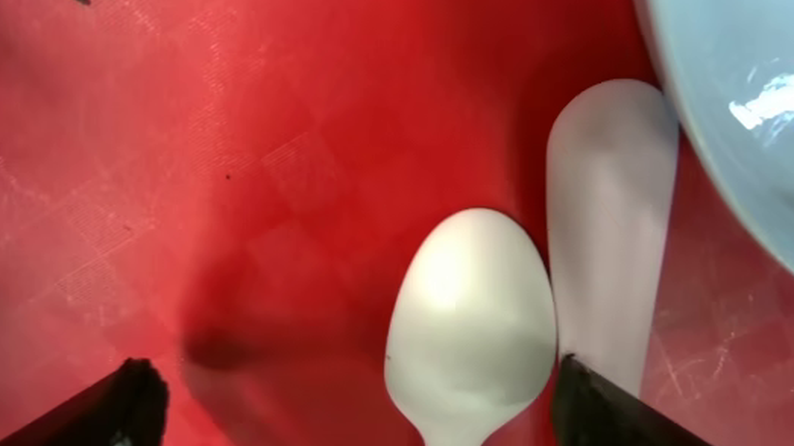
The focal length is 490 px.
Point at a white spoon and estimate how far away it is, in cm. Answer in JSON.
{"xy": [471, 349], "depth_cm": 10.3}
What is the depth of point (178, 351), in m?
0.10
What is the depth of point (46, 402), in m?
0.11
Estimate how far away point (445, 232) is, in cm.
9.4
